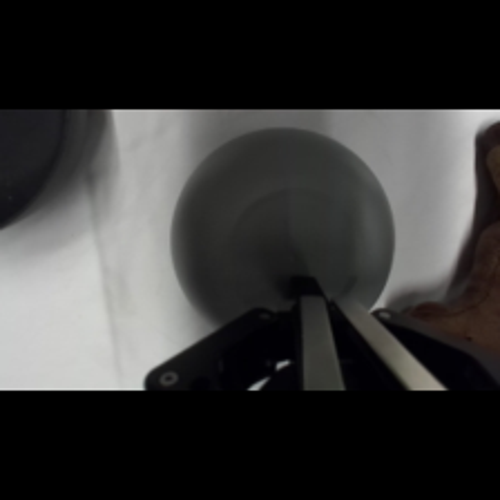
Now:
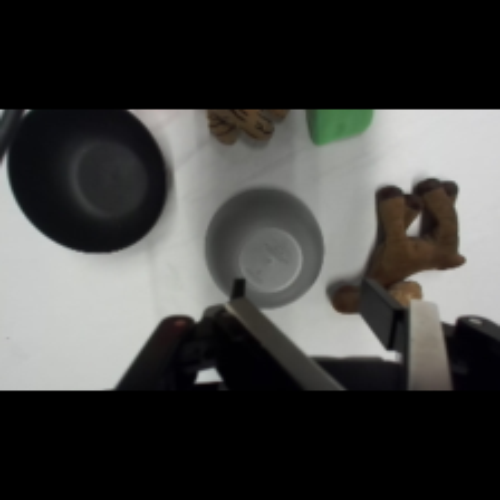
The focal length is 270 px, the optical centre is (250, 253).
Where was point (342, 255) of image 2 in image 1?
[415, 250]
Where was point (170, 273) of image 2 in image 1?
[113, 285]
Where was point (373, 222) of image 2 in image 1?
[471, 190]
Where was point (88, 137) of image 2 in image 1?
out of view
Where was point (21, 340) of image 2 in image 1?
out of view
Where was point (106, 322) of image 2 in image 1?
[1, 374]
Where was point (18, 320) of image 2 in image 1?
out of view
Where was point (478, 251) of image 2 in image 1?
out of view
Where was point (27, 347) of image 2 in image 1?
out of view
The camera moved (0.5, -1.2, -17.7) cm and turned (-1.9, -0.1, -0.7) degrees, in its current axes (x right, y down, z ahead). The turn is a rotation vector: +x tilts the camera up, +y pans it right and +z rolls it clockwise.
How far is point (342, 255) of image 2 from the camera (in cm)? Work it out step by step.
In image 1: (415, 250)
Lens distortion: small
Without the rotation = (415, 250) rotated by (1.9, 0.1, 0.7) degrees = (416, 243)
Shift in x = 416 - 342 = 74 px
Pixels from centre = 416 - 250 = 166 px
Depth = (focal length * move right - pixels from centre * move ahead) / shift = (270 * 0.5 - 166 * (-17.7)) / 74 = (135 - (-2938.2)) / 74 = 3073.2 / 74 = 41.5 cm
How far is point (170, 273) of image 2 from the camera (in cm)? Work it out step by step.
In image 1: (113, 285)
Lens distortion: small
Without the rotation = (113, 285) rotated by (1.9, 0.1, 0.7) degrees = (114, 274)
Shift in x = 114 - 170 = -56 px
Pixels from centre = 114 - 250 = -136 px
Depth = (focal length * move right - pixels from centre * move ahead) / shift = (270 * 0.5 - (-136) * (-17.7)) / (-56) = (135 - 2407.2) / (-56) = -2272.2 / (-56) = 40.6 cm
